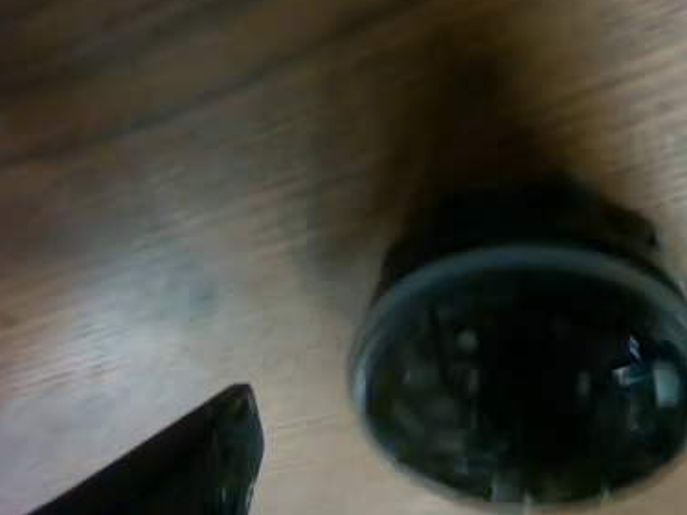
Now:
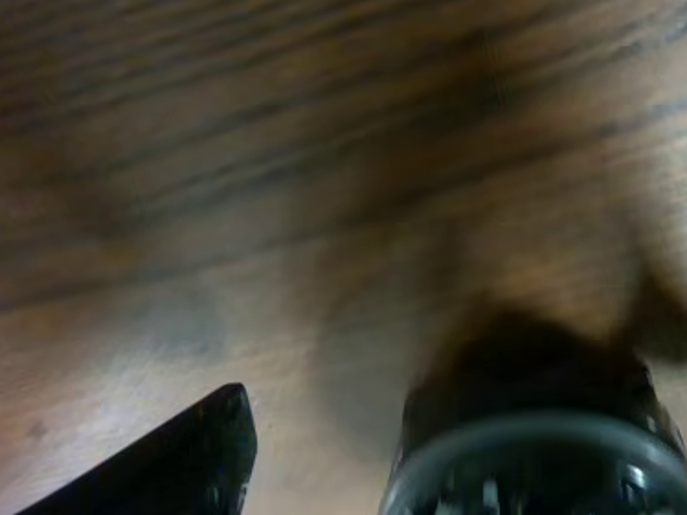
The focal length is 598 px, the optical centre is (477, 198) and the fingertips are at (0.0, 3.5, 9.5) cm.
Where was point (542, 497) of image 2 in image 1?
[523, 338]
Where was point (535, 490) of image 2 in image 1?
[515, 330]
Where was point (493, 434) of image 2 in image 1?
[473, 266]
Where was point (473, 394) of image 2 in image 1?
[451, 225]
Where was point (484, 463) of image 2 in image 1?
[463, 300]
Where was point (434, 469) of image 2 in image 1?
[406, 306]
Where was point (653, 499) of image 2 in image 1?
[654, 347]
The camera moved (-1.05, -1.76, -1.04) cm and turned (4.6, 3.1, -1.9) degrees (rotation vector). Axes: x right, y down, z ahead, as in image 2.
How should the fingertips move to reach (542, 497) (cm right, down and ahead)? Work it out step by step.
In image 1: (523, 338)
Lens distortion: small
With the camera's turn undone = (523, 338) rotated by (-4.6, -3.1, 1.9) degrees = (486, 390)
Parallax in y = 390 − 497 = -107 px
Pixels from centre = 390 − 198 = 192 px
Depth = (focal length × move down − pixels from centre × move ahead) ÷ parallax = (598 × (-1.76) − 192 × (-1.04)) ÷ (-107) = (-1052.48 − (-199.68)) ÷ (-107) = -852.8 ÷ (-107) = 8.0 cm
Right of the camera = (x − centre x) × depth ÷ focal length = (542 − 477) × 8.0 ÷ 598 = 0.9 cm
Down from the camera = (y − centre y) × depth ÷ focal length = (497 − 198) × 8.0 ÷ 598 = 4.0 cm
Offset = (right, down, depth) − fingertips = (0.9, 4.0, 8.0) − (0.0, 3.5, 9.5) = (0.9, 0.5, -1.5) cm
Would closing now pinch that exact spot? yes
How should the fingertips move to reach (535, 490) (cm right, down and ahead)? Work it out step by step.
In image 1: (515, 330)
Lens distortion: small
With the camera's turn undone = (515, 330) rotated by (-4.6, -3.1, 1.9) degrees = (478, 382)
Parallax in y = 382 − 490 = -108 px
Pixels from centre = 382 − 198 = 184 px
Depth = (focal length × move down − pixels from centre × move ahead) ÷ parallax = (598 × (-1.76) − 184 × (-1.04)) ÷ (-108) = (-1052.48 − (-191.36)) ÷ (-108) = -861.12 ÷ (-108) = 8.0 cm
Right of the camera = (x − centre x) × depth ÷ focal length = (535 − 477) × 8.0 ÷ 598 = 0.8 cm
Down from the camera = (y − centre y) × depth ÷ focal length = (490 − 198) × 8.0 ÷ 598 = 3.9 cm
Offset = (right, down, depth) − fingertips = (0.8, 3.9, 8.0) − (0.0, 3.5, 9.5) = (0.8, 0.4, -1.5) cm
Would closing now pinch that exact spot? yes
